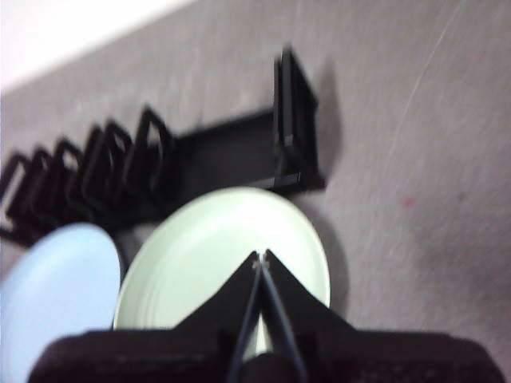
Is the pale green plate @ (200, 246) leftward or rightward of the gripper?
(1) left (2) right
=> 1
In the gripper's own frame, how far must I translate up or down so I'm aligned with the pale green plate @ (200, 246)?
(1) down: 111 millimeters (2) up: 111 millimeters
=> 1
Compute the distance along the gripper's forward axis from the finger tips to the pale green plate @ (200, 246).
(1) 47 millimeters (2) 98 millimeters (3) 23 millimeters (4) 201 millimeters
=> 4
